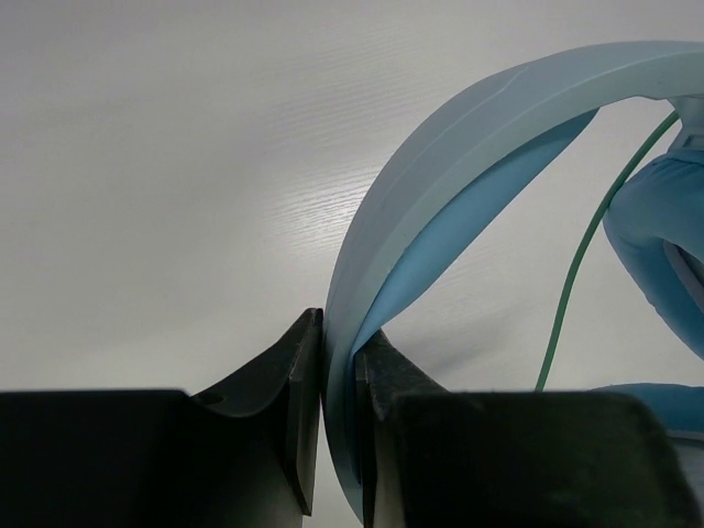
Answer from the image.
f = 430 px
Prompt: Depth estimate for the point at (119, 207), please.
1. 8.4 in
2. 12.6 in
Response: 2

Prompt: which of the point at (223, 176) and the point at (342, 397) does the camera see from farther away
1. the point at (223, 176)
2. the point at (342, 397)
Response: 1

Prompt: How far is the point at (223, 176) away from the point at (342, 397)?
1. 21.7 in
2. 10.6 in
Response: 2

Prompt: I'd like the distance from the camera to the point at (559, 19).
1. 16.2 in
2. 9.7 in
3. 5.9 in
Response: 1

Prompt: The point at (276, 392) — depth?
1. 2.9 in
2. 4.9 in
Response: 1

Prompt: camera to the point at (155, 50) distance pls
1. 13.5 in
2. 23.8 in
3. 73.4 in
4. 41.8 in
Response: 1

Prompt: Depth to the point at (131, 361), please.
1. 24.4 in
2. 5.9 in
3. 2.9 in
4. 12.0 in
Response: 4

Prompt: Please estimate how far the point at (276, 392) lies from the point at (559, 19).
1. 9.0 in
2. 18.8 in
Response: 2

